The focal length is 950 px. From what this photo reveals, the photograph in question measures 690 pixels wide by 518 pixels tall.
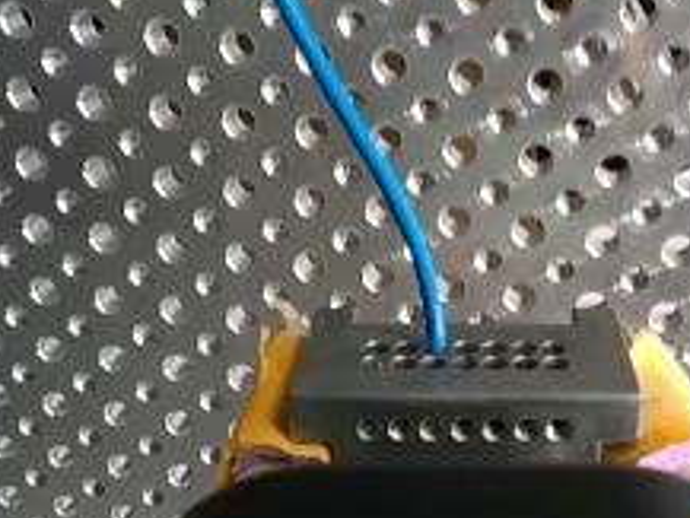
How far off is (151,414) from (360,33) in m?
0.141

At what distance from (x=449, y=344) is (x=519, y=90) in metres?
0.133

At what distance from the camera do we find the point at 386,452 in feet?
0.371

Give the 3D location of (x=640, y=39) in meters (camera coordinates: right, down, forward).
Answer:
(0.072, -0.053, 0.225)

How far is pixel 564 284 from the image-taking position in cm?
25.7

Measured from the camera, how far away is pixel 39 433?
1.062 feet

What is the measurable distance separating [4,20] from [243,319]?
0.104m

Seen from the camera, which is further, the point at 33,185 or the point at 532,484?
the point at 33,185

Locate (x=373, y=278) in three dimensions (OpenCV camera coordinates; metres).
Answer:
(0.008, 0.005, 0.273)

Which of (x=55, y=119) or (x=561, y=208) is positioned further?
(x=55, y=119)

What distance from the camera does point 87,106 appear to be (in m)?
0.271

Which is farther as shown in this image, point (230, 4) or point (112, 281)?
point (112, 281)

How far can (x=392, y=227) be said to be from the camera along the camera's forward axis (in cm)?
26.2

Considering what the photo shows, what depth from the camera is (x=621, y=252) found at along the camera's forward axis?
0.250m

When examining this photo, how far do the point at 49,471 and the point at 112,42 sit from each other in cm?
14.9

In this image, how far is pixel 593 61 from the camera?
0.231 meters

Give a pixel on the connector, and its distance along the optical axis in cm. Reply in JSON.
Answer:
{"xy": [465, 379], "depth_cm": 11.2}

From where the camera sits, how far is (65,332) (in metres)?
0.303
